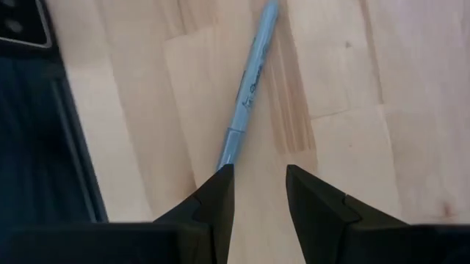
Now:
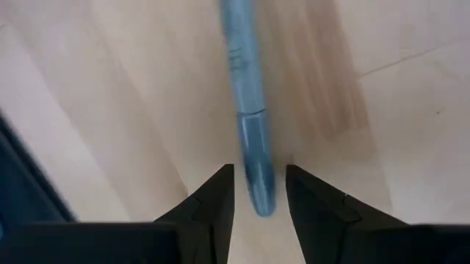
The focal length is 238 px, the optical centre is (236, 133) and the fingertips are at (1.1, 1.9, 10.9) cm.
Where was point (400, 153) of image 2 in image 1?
[331, 168]
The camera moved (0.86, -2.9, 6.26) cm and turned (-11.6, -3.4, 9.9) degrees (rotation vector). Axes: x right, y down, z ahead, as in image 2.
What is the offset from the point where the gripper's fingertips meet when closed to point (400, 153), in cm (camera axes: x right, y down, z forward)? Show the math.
Same point in image 1: (331, 168)
Lens distortion: small
With the camera's turn undone = (331, 168) rotated by (11.6, 3.4, -9.9) degrees = (348, 102)
Disparity in x = 348 - 400 = -52 px
Pixels from centre = 348 - 236 = 112 px
Depth = (focal length · move right - pixels from centre · move ahead) / disparity = (238 · 0.86 - 112 · 6.26) / (-52) = (204.68 - 701.12) / (-52) = -496.44 / (-52) = 9.5 cm
Right of the camera = (x - centre x) · depth / focal length = (400 - 236) · 9.5 / 238 = 6.5 cm
Down from the camera = (y - centre y) · depth / focal length = (153 - 133) · 9.5 / 238 = 0.8 cm
From the fingertips = (right, down, depth) - fingertips = (6.5, 0.8, 9.5) - (1.1, 1.9, 10.9) = (5.4, -1.1, -1.4) cm
Would closing now pinch that exact spot? no
